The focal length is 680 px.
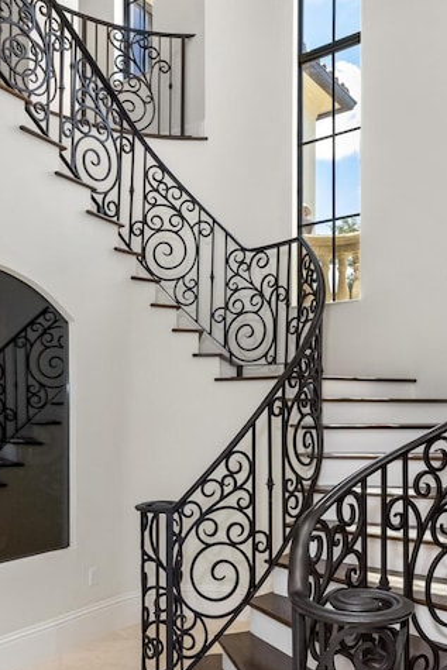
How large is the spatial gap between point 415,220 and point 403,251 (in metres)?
0.24

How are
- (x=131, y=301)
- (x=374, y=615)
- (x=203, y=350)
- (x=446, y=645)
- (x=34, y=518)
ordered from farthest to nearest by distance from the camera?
(x=203, y=350), (x=131, y=301), (x=34, y=518), (x=446, y=645), (x=374, y=615)

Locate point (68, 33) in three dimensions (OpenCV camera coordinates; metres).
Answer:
(-1.08, -2.06, 4.91)

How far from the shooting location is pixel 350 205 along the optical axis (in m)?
5.84

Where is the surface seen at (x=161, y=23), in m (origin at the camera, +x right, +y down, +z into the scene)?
(-0.63, -3.06, 7.12)

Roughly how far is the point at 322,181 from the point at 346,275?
91 cm

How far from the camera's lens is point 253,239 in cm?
627

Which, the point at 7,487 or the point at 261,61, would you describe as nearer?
the point at 7,487

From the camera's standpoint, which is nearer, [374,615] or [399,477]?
[374,615]

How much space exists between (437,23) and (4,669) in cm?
517

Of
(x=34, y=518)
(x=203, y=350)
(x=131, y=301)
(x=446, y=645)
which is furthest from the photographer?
(x=203, y=350)

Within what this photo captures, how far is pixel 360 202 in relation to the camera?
18.7 feet

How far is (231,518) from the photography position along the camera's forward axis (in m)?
4.56

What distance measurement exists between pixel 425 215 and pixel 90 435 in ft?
9.58

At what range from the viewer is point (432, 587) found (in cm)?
277

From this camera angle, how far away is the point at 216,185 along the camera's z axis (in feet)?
21.0

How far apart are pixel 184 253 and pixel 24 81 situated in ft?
6.18

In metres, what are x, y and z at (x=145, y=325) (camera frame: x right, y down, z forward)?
(-0.52, -0.05, 4.58)

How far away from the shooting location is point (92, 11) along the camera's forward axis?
25.4ft

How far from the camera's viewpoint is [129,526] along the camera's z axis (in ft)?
14.2

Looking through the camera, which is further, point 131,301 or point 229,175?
point 229,175

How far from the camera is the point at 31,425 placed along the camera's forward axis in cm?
394

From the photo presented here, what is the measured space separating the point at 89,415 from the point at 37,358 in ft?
1.56
